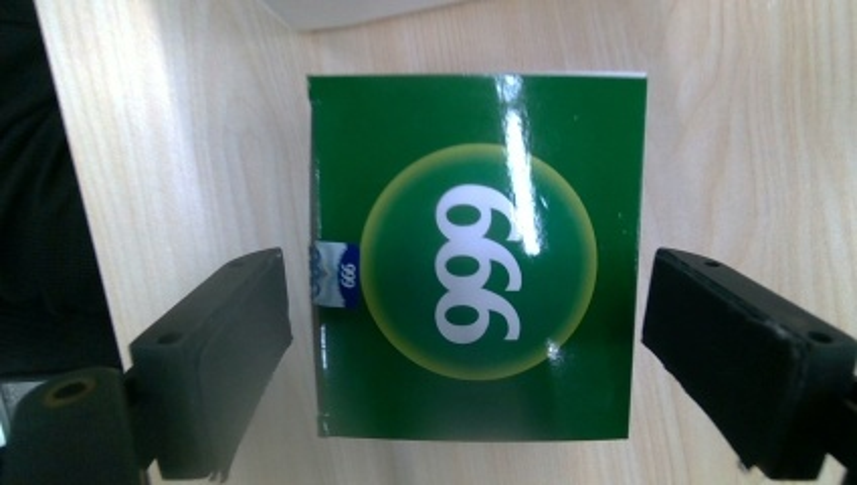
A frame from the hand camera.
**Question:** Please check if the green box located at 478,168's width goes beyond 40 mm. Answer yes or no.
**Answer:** Yes

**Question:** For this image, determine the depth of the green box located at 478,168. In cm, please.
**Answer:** The depth is 9.6 cm.

